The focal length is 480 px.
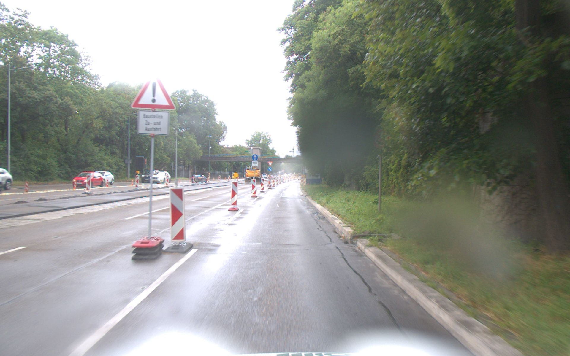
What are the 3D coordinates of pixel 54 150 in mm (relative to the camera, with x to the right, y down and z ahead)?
(-28431, -2855, 57977)

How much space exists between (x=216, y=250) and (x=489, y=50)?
6.11 m

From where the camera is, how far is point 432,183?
7968 mm

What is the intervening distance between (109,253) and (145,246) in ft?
3.09

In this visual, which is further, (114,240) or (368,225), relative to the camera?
(368,225)

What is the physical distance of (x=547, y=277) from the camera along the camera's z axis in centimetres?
572

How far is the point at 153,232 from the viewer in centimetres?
1252

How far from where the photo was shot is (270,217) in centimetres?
1761

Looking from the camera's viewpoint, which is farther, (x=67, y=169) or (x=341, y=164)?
(x=67, y=169)

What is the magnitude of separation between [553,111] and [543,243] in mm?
2395

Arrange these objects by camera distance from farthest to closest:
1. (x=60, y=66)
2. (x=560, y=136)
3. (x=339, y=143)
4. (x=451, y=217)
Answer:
(x=60, y=66) > (x=339, y=143) > (x=451, y=217) > (x=560, y=136)

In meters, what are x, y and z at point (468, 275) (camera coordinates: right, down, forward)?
(2.25, 1.20, 6.03)

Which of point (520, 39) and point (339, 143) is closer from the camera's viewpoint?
point (520, 39)

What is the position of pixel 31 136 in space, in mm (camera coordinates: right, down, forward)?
(-28020, -3950, 52023)

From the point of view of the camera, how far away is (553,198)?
744cm

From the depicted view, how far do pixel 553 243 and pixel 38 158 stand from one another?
5093 cm

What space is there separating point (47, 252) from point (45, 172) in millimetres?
45022

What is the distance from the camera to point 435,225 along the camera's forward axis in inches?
452

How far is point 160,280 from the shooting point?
700cm

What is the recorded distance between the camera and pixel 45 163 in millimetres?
48925

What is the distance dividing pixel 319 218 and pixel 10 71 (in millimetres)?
39635

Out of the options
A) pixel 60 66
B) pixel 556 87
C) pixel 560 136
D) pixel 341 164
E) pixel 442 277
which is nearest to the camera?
pixel 442 277

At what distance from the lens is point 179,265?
8146 millimetres
